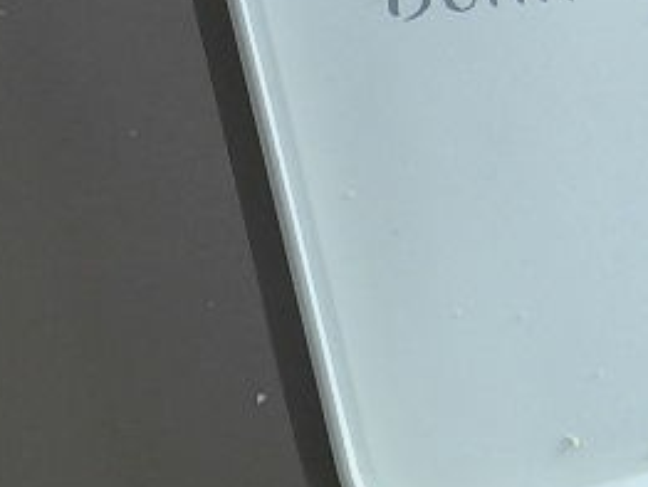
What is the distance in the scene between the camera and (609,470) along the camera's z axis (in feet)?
1.294

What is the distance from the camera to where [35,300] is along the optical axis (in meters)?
0.336

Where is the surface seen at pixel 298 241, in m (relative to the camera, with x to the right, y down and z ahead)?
(-0.008, -0.001, 0.368)

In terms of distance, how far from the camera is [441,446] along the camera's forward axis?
373mm

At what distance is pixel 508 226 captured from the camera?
15.94 inches

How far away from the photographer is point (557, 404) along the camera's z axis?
39.4 centimetres

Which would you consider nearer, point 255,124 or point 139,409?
point 139,409

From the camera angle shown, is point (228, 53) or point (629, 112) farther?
point (629, 112)

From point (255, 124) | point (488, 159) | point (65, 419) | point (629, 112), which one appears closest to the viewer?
point (65, 419)

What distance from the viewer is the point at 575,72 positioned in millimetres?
432

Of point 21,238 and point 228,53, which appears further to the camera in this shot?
point 228,53

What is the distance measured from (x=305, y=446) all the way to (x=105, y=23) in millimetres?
148

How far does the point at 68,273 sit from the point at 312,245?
0.080 meters

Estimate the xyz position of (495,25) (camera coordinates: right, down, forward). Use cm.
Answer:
(6.1, -7.7, 42.4)

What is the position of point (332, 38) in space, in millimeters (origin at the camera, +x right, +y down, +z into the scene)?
(3, -69, 397)

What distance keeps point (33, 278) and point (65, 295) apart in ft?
0.035

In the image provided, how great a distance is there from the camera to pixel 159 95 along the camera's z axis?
0.369 metres

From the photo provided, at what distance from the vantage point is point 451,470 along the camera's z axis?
0.372 metres

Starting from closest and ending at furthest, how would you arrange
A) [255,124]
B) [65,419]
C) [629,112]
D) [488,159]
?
[65,419] < [255,124] < [488,159] < [629,112]

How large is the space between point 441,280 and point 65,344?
12.8 centimetres

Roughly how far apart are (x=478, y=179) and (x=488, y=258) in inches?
1.10

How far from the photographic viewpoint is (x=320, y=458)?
358 millimetres

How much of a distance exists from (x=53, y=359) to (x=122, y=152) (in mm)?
70
